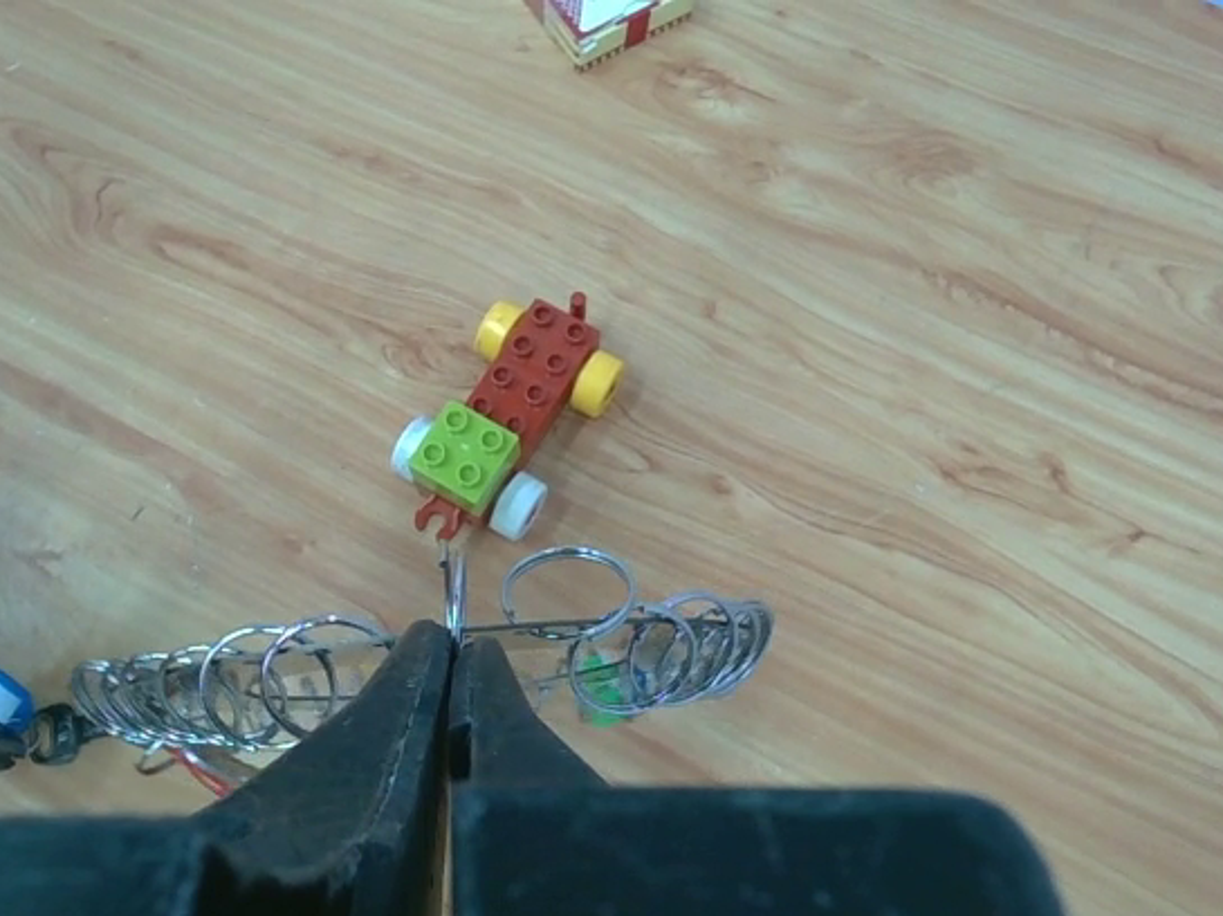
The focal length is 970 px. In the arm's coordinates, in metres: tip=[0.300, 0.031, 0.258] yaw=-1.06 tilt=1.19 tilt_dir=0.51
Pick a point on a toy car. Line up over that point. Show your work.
Toy car: at (512, 405)
Where the gripper would land: (496, 767)
Gap right in the image ≈ 0.008 m
Gap up in the image ≈ 0.142 m
Image right, in the arm's axes = (cos(yaw), sin(yaw)) = (cos(-1.06), sin(-1.06)) = (0.489, -0.872)
Image up, in the arm's axes = (-sin(yaw), cos(yaw)) = (0.872, 0.489)
Move = gap right * image right + gap up * image up = 0.008 * (0.489, -0.872) + 0.142 * (0.872, 0.489) = (0.128, 0.062) m
Goal = tip + move = (0.300, 0.031) + (0.128, 0.062) = (0.428, 0.093) m
Length of the move = sqrt(0.128^2 + 0.062^2) = 0.142 m
Lined up to begin with (within 0.02 m)? 0.142 >= 0.02, so no
